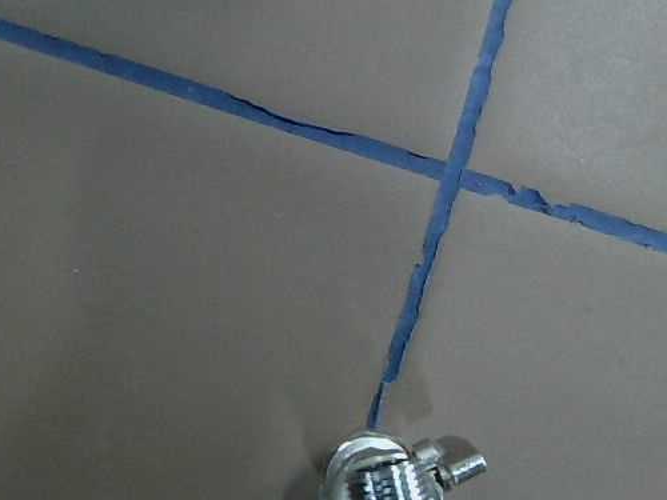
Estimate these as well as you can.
In camera coordinates, the surface at (300, 444) has a depth of 0.28 m.
Measured point to point, the surface at (646, 58) and the surface at (222, 110) are 0.21 m apart.
In camera coordinates, the surface at (222, 110) has a depth of 0.30 m.
